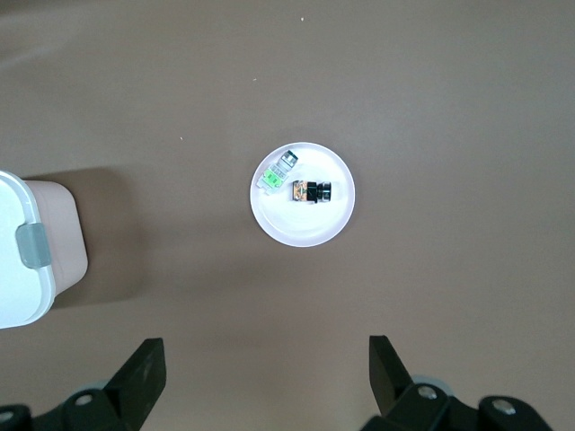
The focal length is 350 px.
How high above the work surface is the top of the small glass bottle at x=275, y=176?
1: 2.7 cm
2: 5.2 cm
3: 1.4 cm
1: 2.7 cm
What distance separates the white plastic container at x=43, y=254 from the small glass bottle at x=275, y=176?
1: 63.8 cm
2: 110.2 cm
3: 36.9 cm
3: 36.9 cm
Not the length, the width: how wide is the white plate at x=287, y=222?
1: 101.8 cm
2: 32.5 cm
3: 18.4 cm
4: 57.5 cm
3: 18.4 cm
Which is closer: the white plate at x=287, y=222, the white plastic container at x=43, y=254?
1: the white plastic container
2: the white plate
1: the white plastic container
